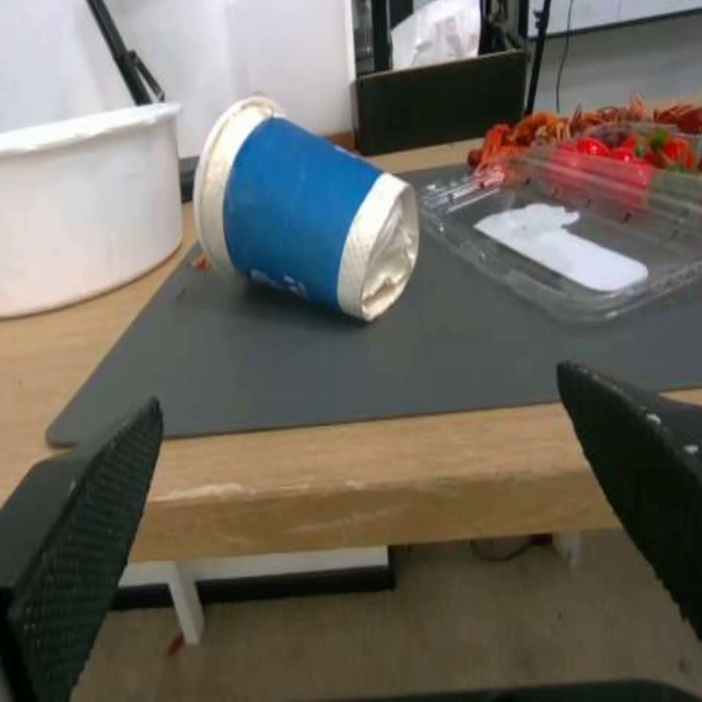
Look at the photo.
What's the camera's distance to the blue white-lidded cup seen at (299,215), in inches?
9.9

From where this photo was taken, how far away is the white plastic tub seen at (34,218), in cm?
31.8

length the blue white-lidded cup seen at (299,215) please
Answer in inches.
5.2

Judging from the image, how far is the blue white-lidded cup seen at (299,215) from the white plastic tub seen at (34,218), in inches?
7.6

